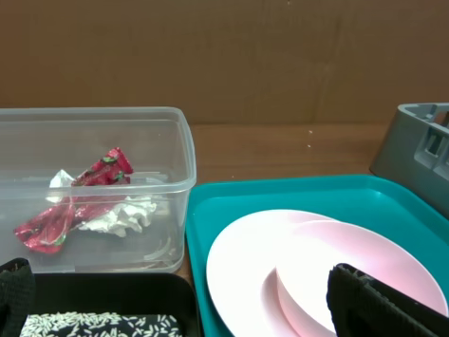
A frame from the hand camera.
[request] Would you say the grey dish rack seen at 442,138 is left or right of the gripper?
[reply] Hmm, right.
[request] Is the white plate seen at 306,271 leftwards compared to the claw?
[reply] No.
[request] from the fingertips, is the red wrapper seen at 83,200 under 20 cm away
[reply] Yes.
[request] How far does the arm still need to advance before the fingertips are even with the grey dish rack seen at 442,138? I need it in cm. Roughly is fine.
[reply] Around 28 cm to go.
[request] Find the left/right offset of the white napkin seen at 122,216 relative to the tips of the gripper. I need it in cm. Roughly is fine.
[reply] Around 5 cm to the left.
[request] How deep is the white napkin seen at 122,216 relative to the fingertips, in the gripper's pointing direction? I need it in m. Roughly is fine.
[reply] Roughly 0.15 m ahead of the tips.
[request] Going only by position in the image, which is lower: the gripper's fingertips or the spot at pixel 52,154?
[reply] In the image, the gripper's fingertips appear lower than the spot at pixel 52,154.
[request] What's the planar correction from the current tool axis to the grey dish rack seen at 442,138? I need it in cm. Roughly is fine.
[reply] It's 32 cm to the right and 6 cm down in the gripper's frame.
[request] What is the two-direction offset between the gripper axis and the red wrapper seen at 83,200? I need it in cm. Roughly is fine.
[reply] In the end effector's frame, pointing the fingers straight at the red wrapper seen at 83,200 calls for a shift of 8 cm to the left and 6 cm down.
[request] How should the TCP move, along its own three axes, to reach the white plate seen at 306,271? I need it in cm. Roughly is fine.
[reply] In the end effector's own frame, reaching the white plate seen at 306,271 takes a move of 12 cm to the right, 14 cm down and 14 cm forward.
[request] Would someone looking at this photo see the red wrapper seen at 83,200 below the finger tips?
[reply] No.
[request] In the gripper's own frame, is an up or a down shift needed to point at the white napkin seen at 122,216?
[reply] To aim directly at the white napkin seen at 122,216, the end effector must shift, in its own frame, down.
